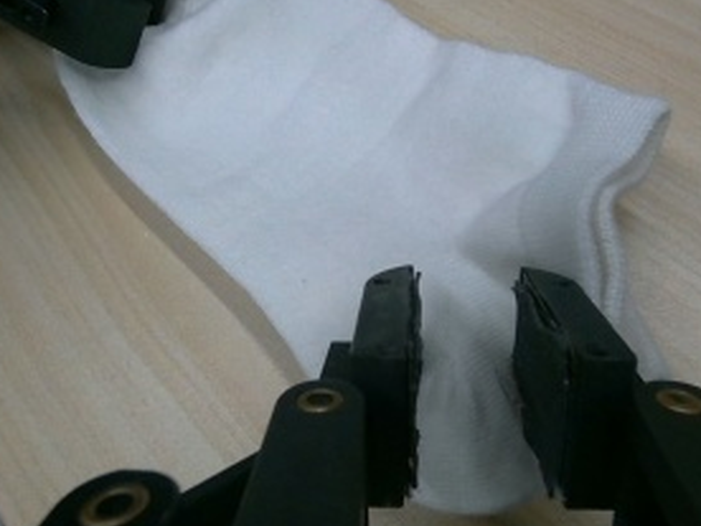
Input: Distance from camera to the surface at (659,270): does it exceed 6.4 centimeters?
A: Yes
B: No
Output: A
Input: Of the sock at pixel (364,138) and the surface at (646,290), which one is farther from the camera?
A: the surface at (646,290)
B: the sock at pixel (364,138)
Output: B
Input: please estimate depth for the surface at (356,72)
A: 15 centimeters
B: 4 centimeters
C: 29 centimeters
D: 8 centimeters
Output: A
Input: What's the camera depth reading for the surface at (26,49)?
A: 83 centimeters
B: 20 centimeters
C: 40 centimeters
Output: B
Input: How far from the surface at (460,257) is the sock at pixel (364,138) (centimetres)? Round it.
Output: 5 centimeters
